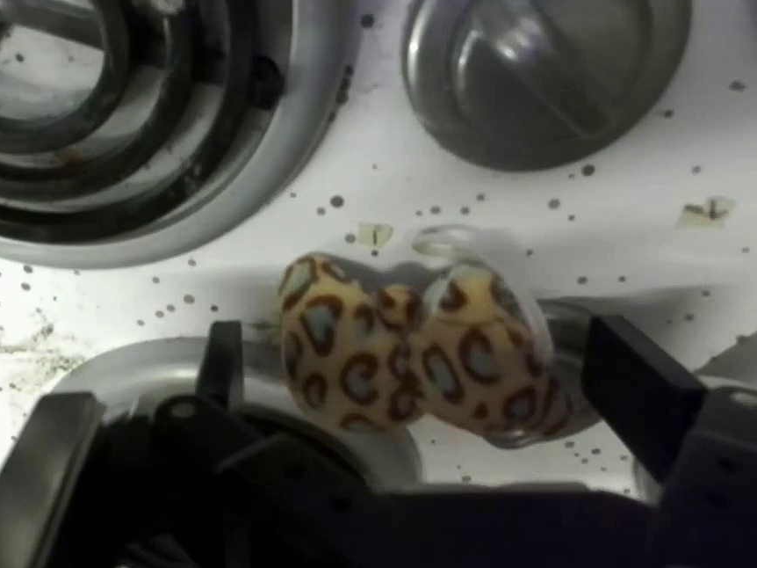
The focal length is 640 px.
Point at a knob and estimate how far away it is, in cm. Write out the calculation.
Position in the image: (544, 57)
Edge pixels: (403, 61), (681, 61)
Span in the image = 681 - 403 = 278 px
Actual span ≈ 5.1 cm
Depth = focal length * actual span / span in the image = 640 * 5.1 / 278 = 11.7 cm
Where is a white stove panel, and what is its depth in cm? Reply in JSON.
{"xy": [114, 303], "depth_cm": 18.3}
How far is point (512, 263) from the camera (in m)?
0.159
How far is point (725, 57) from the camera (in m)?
0.123
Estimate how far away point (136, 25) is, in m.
0.127
